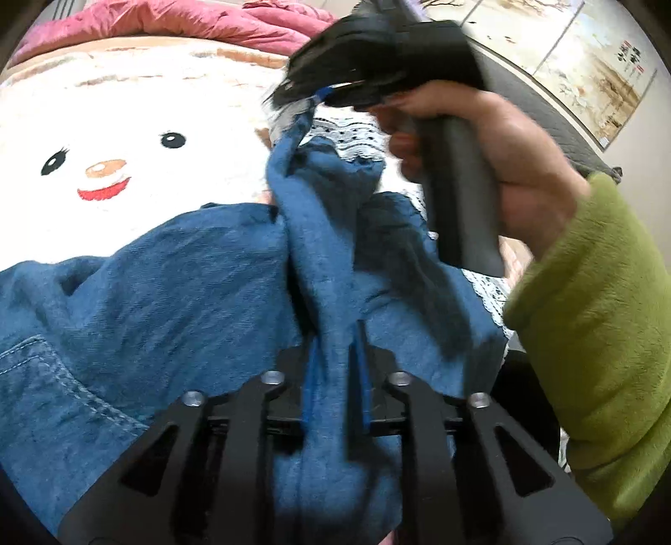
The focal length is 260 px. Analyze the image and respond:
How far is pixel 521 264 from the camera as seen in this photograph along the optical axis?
0.39 m

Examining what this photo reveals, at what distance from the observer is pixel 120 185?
0.12 m

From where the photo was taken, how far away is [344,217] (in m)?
0.16

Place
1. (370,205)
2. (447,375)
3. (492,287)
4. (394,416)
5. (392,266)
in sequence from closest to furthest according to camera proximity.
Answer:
(394,416) → (447,375) → (392,266) → (370,205) → (492,287)

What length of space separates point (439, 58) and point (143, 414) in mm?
192

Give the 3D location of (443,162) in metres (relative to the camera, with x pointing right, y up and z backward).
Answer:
(0.056, 0.055, -0.118)

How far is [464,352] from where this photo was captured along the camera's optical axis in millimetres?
172

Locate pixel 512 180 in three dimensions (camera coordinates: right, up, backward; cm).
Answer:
(8.7, 4.3, -9.9)

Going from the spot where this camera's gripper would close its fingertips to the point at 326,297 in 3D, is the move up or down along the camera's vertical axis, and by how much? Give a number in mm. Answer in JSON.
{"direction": "up", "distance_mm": 22}

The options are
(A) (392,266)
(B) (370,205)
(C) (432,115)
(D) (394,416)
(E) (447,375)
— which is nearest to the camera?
(D) (394,416)

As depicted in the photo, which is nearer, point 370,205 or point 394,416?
point 394,416

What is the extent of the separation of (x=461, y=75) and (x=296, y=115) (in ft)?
0.43

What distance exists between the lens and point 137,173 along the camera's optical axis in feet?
0.44

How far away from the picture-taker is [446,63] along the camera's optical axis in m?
0.08

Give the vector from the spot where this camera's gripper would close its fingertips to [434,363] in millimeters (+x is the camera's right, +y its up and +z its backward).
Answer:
(65, -28, -20)

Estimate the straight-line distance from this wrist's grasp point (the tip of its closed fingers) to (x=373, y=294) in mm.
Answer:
41

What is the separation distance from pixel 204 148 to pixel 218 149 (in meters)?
0.01

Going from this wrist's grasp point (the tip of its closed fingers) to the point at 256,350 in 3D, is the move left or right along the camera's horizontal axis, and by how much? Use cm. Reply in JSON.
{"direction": "left", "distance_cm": 2.9}

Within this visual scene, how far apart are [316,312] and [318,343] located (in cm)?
1.3

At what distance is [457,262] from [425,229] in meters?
0.12

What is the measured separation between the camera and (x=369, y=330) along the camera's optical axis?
0.14 meters

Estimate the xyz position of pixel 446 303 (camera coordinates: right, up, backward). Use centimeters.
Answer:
(8.8, -2.8, -19.1)

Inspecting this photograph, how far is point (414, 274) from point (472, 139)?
109 mm

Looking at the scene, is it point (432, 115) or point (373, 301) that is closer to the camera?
point (432, 115)

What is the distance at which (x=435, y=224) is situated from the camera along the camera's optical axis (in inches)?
5.09

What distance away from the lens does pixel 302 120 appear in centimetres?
17.2
